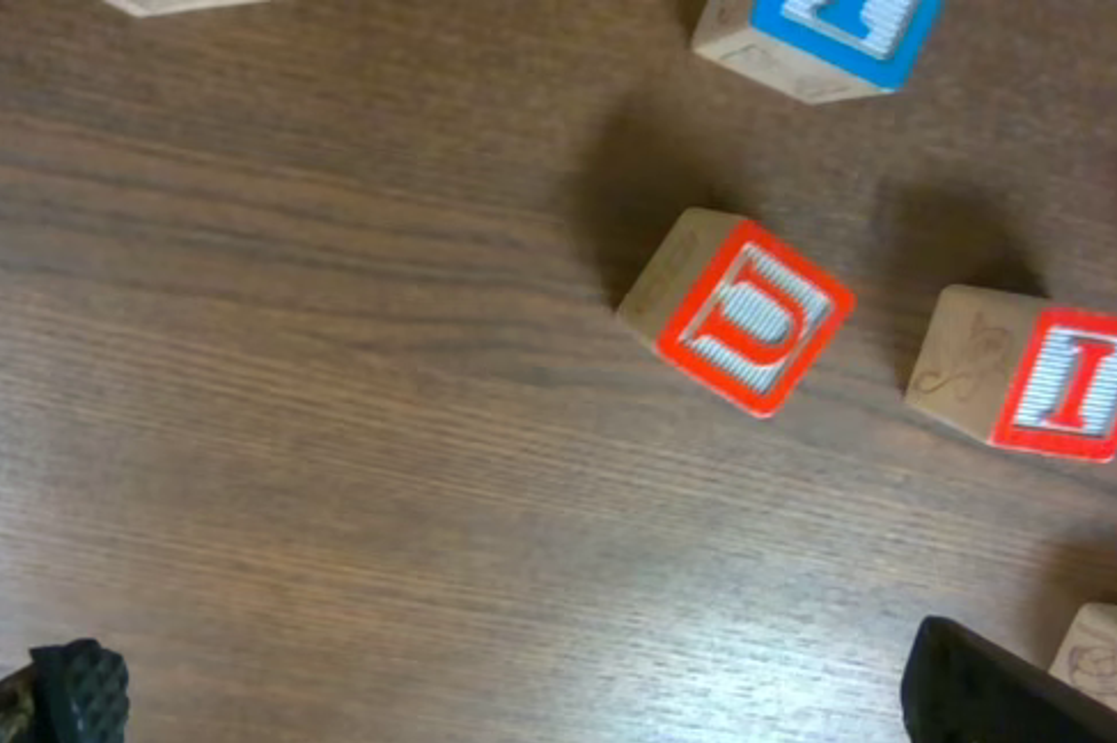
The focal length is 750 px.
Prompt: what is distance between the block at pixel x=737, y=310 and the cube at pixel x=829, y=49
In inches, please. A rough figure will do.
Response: about 2 in

